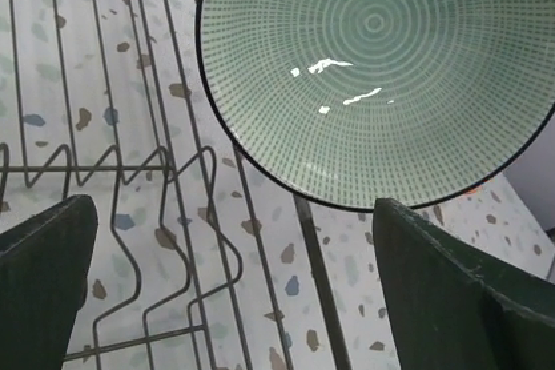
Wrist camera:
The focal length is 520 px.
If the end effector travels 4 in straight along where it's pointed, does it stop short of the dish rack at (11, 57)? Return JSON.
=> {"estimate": true}
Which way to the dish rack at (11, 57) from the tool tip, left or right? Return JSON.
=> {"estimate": "left"}
